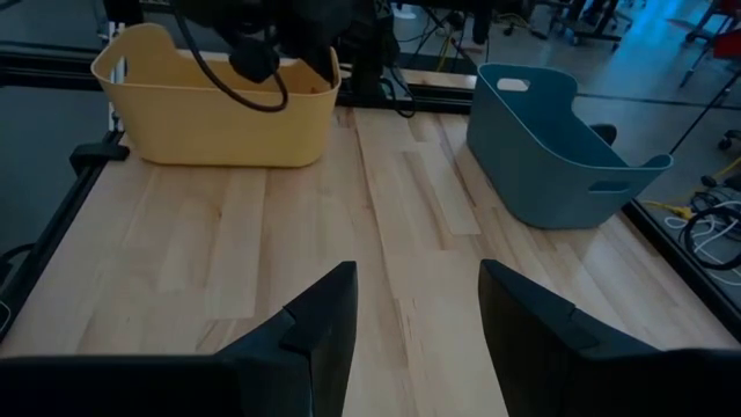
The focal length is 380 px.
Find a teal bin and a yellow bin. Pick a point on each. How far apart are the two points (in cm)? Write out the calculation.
Teal bin: at (564, 183), depth ~ 44.0 cm
Yellow bin: at (191, 127), depth ~ 44.2 cm
Difference across the image ~ 44.3 cm
Depth difference = 44.2 - 44.0 = 0.2 cm
Distance = sqrt(difference across the image**2 + depth difference**2) = sqrt(44.3**2 + 0.2**2) = 44.3 cm
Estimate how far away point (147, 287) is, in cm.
35.7
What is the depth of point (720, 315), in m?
0.440
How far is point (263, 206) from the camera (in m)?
0.459
